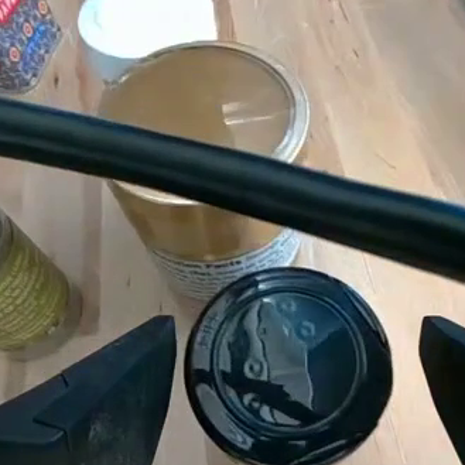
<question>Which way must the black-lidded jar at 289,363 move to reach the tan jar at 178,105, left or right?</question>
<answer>Left.</answer>
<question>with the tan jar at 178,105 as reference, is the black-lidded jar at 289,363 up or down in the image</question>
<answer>Down.</answer>
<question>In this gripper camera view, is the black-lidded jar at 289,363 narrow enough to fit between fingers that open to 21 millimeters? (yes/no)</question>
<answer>No.</answer>
